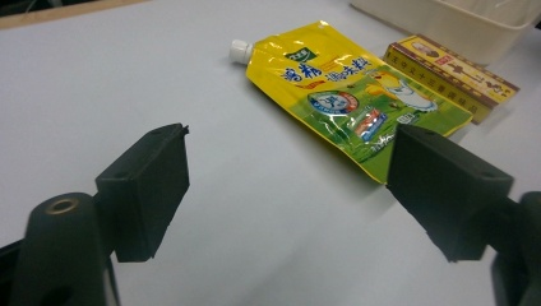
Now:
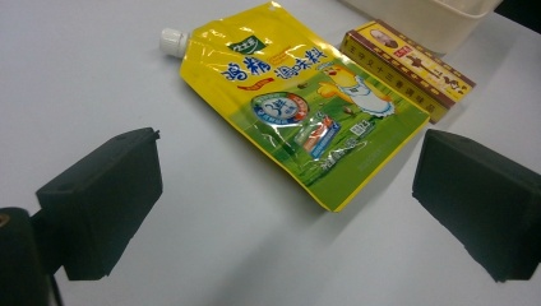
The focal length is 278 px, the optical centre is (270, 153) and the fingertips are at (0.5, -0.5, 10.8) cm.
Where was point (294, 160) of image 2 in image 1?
[346, 142]
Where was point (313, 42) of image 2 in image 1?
[358, 53]
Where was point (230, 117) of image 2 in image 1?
[289, 108]
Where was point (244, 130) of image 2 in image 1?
[302, 118]
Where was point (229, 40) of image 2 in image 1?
[285, 50]
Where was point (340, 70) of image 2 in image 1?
[384, 75]
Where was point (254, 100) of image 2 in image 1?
[310, 96]
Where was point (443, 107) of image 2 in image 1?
[486, 108]
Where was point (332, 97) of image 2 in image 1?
[378, 95]
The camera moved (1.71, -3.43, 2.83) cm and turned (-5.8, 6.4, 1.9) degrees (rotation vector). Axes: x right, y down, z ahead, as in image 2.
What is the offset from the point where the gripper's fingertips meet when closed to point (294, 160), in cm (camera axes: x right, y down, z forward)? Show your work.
Match in image 1: (346, 142)
Lens distortion: small
With the camera's turn undone = (346, 142) rotated by (5.8, -6.4, -1.9) degrees = (313, 112)
Disparity in y = 112 − 160 = -48 px
Pixels from centre = 112 − 153 = -41 px
Depth = (focal length × move down − pixels from centre × move ahead) / disparity = (278 × (-3.43) − (-41) × 2.83) / (-48) = (-953.54 − (-116.03)) / (-48) = -837.51 / (-48) = 17.4 cm
Right of the camera = (x − centre x) × depth / focal length = (294 − 270) × 17.4 / 278 = 1.5 cm
Down from the camera = (y − centre y) × depth / focal length = (160 − 153) × 17.4 / 278 = 0.4 cm
Offset = (right, down, depth) − fingertips = (1.5, 0.4, 17.4) − (0.5, -0.5, 10.8) = (1.0, 0.9, 6.6) cm
If I closed now, would that point be between the fingertips? no
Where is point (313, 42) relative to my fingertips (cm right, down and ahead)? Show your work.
Match in image 1: (358, 53)
Lens distortion: small
With the camera's turn undone = (358, 53) rotated by (5.8, -6.4, -1.9) degrees = (324, 21)
Disparity in y = 21 − 42 = -21 px
Pixels from centre = 21 − 153 = -132 px
Depth = (focal length × move down − pixels from centre × move ahead) / disparity = (278 × (-3.43) − (-132) × 2.83) / (-21) = (-953.54 − (-373.56)) / (-21) = -579.98 / (-21) = 27.6 cm
Right of the camera = (x − centre x) × depth / focal length = (313 − 270) × 27.6 / 278 = 4.3 cm
Down from the camera = (y − centre y) × depth / focal length = (42 − 153) × 27.6 / 278 = -11.0 cm
Offset = (right, down, depth) − fingertips = (4.3, -11.0, 27.6) − (0.5, -0.5, 10.8) = (3.8, -10.5, 16.8) cm
If I closed now, would that point be between the fingertips? no
